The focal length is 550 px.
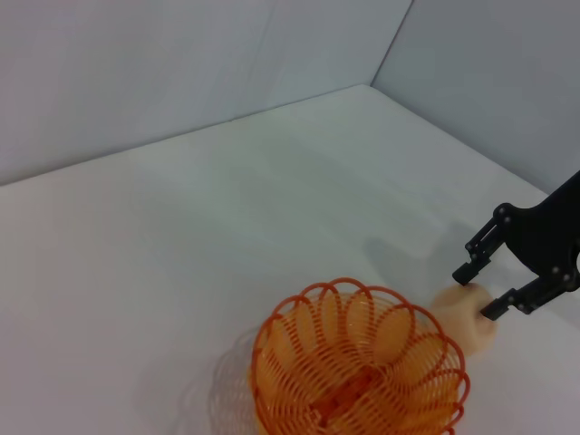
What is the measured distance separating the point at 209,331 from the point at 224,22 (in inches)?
11.53

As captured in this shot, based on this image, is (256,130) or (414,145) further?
(414,145)

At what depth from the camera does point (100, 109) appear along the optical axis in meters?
0.470

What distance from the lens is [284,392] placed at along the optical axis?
1.196 ft

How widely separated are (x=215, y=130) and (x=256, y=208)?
139mm

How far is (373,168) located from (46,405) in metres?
0.496

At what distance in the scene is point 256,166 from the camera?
0.604 m

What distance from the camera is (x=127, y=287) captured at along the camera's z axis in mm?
403

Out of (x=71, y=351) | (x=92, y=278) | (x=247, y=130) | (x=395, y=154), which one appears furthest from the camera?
(x=395, y=154)

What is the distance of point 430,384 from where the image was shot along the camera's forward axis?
40.2cm

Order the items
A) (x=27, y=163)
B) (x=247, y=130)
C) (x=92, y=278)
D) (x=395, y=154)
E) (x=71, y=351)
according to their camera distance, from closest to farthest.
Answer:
(x=71, y=351)
(x=92, y=278)
(x=27, y=163)
(x=247, y=130)
(x=395, y=154)

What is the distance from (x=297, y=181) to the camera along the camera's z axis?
24.03 inches

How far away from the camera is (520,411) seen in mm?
457

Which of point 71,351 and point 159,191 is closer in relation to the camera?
point 71,351

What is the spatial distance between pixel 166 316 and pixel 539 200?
644 millimetres

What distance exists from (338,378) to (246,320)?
0.268 feet

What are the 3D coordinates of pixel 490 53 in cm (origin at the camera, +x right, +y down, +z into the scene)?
(30.8, -24.8, 83.2)

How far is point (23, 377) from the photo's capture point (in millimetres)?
322

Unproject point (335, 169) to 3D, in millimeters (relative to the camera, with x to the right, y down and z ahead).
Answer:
(62, -60, 664)

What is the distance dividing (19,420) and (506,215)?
364 millimetres

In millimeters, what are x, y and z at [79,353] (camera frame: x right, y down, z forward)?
(-128, 84, 347)

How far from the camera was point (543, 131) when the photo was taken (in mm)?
832
